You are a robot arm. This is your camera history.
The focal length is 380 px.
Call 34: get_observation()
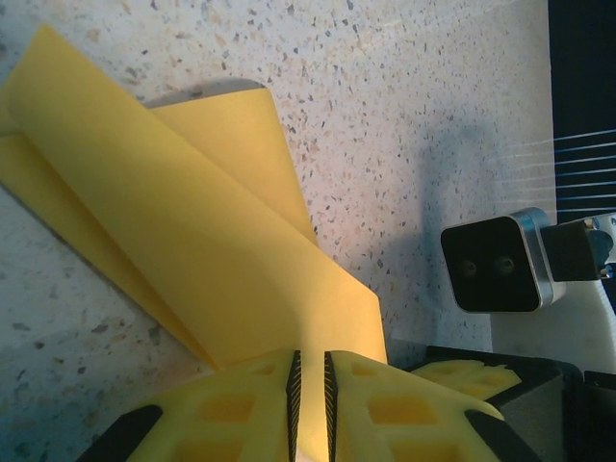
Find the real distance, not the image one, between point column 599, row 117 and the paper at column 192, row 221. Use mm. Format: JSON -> {"answer_mm": 668}
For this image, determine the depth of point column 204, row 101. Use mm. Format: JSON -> {"answer_mm": 94}
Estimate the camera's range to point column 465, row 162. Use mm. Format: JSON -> {"answer_mm": 246}
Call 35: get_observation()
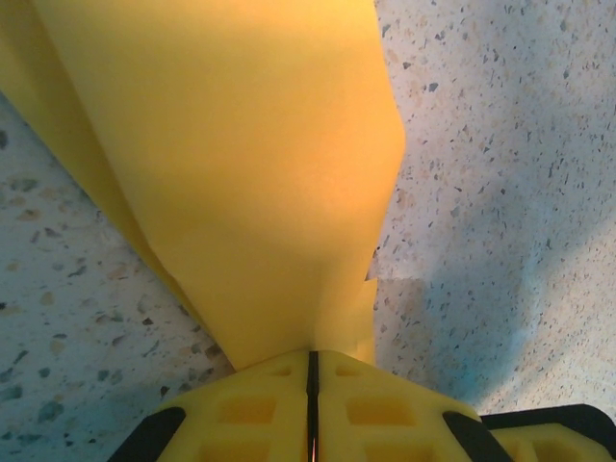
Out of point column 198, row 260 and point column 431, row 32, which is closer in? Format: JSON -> {"answer": "point column 198, row 260"}
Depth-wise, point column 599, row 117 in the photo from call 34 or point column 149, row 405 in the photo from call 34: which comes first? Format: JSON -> {"answer": "point column 149, row 405 in the photo from call 34"}
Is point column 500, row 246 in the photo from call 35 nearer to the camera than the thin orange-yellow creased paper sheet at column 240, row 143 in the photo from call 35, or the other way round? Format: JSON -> {"answer": "thin orange-yellow creased paper sheet at column 240, row 143 in the photo from call 35"}
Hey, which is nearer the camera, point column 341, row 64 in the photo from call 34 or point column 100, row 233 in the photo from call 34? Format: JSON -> {"answer": "point column 100, row 233 in the photo from call 34"}
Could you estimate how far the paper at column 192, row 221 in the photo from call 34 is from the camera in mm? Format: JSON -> {"answer_mm": 80}
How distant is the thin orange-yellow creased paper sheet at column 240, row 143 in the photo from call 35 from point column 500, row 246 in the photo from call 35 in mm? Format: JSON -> {"answer_mm": 110}
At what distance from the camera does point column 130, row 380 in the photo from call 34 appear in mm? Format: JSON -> {"answer_mm": 81}
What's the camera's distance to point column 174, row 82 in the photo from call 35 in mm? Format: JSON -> {"answer_mm": 62}
